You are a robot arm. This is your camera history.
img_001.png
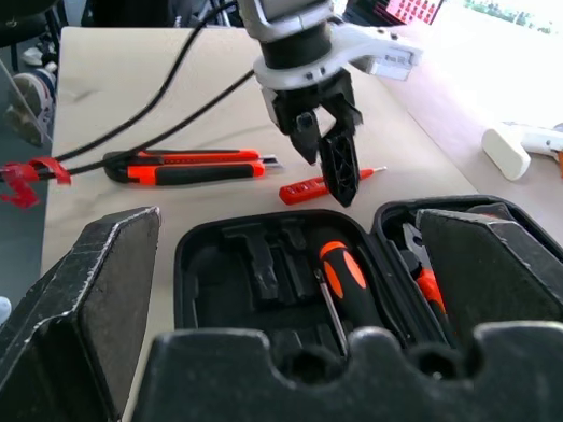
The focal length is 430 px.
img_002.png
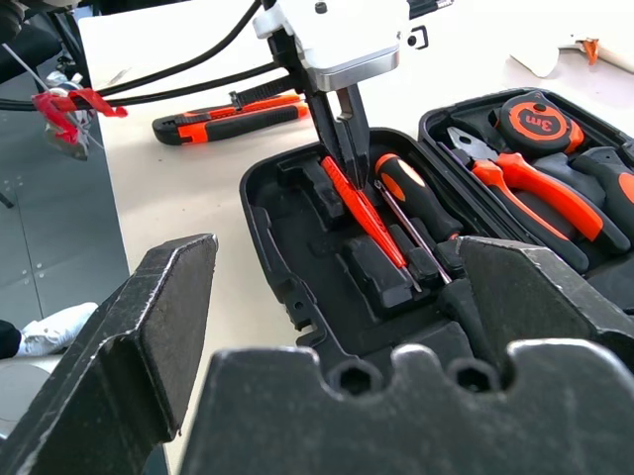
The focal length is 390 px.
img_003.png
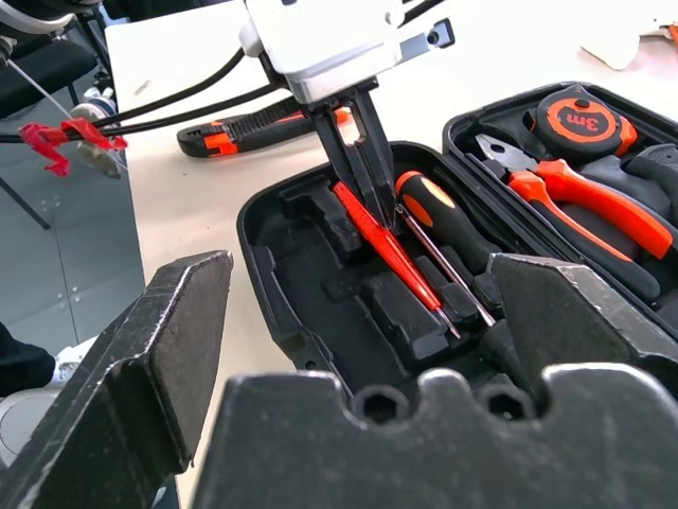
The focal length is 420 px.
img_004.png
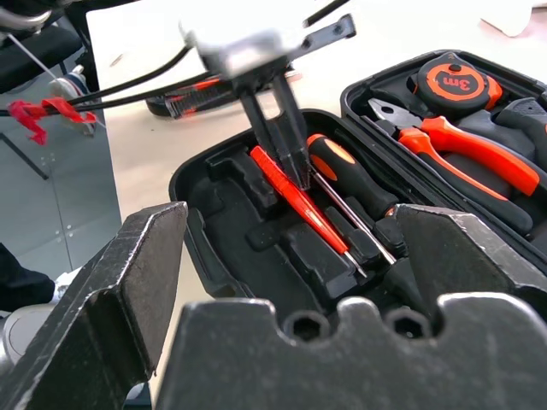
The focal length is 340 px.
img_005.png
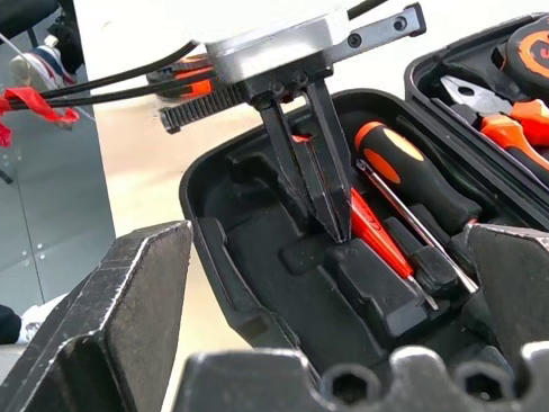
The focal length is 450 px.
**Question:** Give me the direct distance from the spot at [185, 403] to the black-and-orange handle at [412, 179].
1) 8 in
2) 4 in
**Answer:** 1)

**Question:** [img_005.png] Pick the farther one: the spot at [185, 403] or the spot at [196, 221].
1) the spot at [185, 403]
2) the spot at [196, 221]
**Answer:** 2)

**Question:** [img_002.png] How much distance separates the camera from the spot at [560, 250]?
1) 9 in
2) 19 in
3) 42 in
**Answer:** 1)

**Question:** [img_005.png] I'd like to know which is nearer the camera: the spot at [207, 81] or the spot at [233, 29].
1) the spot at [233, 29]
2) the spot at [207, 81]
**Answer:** 1)

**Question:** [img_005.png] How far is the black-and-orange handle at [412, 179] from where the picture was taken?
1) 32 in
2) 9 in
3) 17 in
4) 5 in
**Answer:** 2)

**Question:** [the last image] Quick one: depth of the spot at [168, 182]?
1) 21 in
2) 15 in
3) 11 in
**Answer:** 3)

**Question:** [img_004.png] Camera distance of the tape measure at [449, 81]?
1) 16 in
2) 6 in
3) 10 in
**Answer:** 3)

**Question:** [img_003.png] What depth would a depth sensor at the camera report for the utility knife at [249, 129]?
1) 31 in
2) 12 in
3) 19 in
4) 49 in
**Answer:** 2)

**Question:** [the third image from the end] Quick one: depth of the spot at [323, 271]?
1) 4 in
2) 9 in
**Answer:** 2)

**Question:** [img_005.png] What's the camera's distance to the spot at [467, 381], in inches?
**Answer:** 2 in

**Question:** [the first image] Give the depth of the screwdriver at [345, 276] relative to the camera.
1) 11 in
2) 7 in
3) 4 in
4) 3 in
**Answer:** 1)

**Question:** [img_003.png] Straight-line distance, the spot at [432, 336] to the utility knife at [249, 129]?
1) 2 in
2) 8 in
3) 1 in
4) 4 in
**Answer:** 2)

